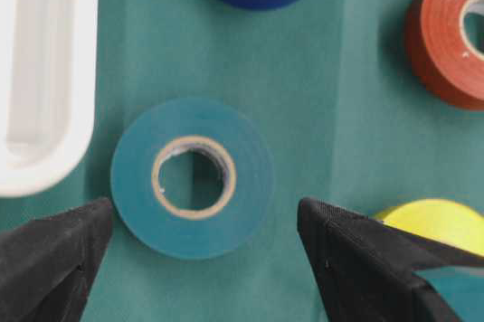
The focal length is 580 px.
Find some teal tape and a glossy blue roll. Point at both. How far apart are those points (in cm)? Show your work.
Teal tape: pixel (459, 284), depth ≈ 9.1 cm
Glossy blue roll: pixel (179, 237), depth ≈ 25.0 cm
Offset in the image plane ≈ 4.6 cm
Depth offset = 25.0 - 9.1 = 15.9 cm
Distance = √(offset in the image plane² + depth offset²) = √(4.6² + 15.9²) = 16.6 cm
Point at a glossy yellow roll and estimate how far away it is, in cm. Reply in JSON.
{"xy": [449, 222], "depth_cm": 26.1}
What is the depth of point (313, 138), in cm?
28.0
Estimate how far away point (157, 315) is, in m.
0.26
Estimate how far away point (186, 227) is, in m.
0.25
